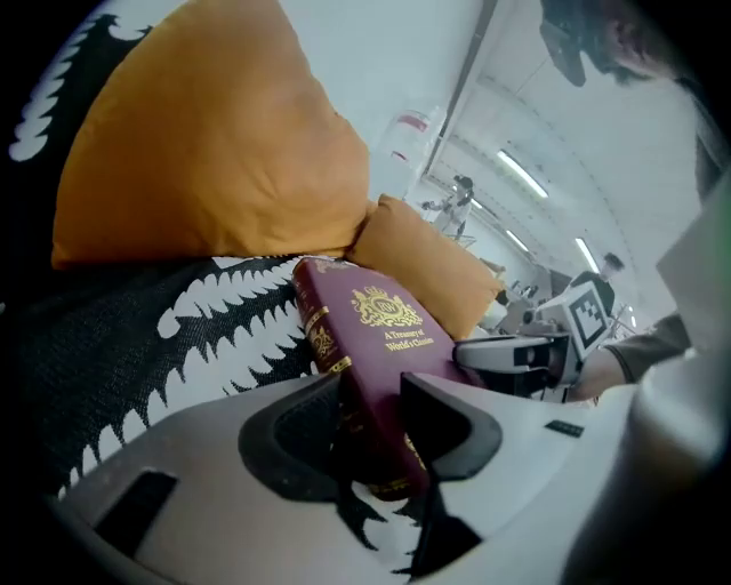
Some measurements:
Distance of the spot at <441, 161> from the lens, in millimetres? 3343 mm
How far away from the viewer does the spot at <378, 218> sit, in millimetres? 359 mm
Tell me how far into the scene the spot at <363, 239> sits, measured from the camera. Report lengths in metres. 0.374 m
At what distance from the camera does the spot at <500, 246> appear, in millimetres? 3937 mm
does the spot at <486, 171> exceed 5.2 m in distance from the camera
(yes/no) no
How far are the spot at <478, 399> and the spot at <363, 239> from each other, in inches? 14.0 in
